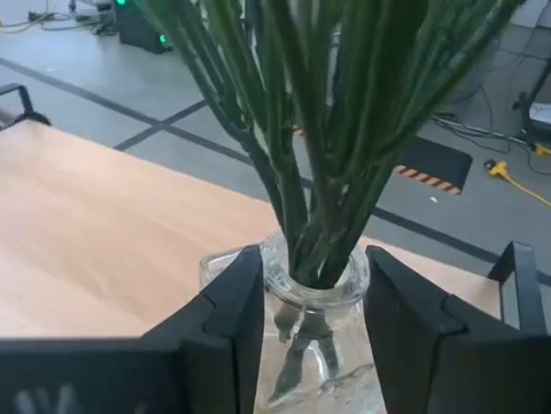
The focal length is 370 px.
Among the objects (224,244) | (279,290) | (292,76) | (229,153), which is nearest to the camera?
(292,76)

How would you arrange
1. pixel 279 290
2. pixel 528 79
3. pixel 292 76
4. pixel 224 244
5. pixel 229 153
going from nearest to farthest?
pixel 292 76
pixel 279 290
pixel 224 244
pixel 229 153
pixel 528 79

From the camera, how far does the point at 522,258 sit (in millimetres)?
226

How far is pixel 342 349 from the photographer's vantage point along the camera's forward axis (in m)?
0.115

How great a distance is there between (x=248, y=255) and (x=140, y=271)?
14.8 centimetres

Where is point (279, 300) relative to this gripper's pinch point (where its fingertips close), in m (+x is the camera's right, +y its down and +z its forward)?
(-0.008, 0.008, -0.005)

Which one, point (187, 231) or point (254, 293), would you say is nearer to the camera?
point (254, 293)

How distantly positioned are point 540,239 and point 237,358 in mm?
2286

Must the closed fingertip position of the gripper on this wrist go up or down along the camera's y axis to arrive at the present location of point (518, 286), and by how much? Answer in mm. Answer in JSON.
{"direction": "down", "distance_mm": 26}

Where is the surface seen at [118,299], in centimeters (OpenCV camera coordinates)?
(-8.7, 5.2, 20.6)

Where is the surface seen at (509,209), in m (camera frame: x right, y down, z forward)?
(1.289, 0.016, 2.057)

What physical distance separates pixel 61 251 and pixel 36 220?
0.037 m

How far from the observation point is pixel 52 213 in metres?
0.251

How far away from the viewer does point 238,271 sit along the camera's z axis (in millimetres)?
87

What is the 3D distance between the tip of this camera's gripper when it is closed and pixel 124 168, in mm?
234

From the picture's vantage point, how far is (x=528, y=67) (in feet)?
10.088

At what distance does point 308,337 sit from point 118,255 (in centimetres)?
16.0

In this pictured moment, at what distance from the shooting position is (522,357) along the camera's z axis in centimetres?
4.2

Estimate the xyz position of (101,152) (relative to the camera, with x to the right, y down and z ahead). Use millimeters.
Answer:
(-146, -46, 310)

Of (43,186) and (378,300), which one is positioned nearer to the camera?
(378,300)

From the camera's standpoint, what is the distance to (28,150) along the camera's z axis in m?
0.301

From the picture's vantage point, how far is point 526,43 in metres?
2.980

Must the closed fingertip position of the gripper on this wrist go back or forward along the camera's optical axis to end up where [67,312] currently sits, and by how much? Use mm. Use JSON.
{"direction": "forward", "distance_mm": 88}

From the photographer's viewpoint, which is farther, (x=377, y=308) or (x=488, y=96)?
(x=488, y=96)

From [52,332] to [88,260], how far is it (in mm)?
49

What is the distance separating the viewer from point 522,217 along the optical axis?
2015mm
